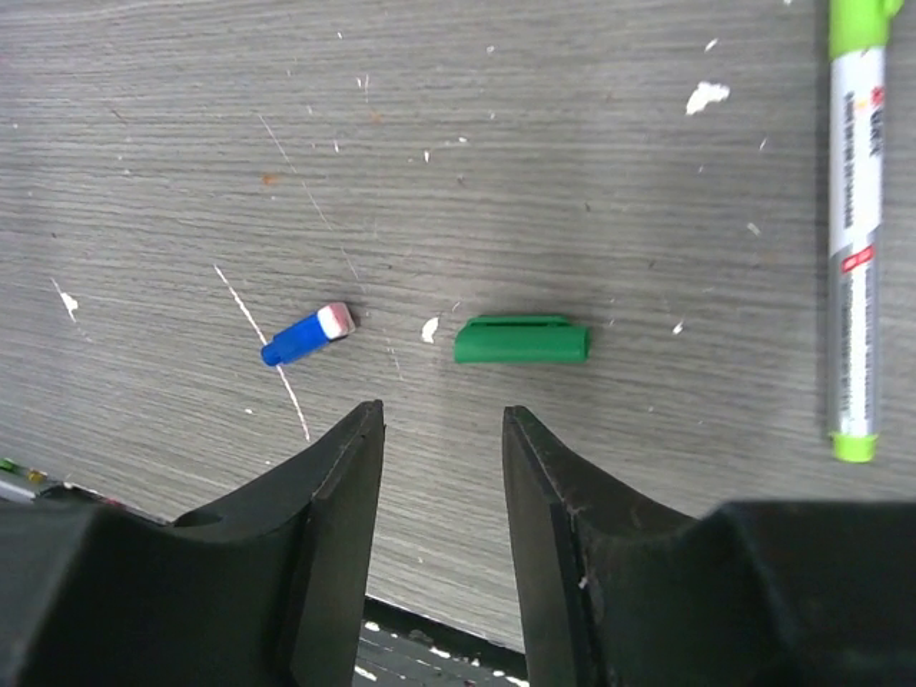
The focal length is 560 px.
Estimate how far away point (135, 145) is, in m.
0.230
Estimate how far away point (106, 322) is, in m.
0.259
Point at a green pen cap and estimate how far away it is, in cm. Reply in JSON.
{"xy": [525, 337], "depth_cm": 17.1}
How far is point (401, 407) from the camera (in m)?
0.205
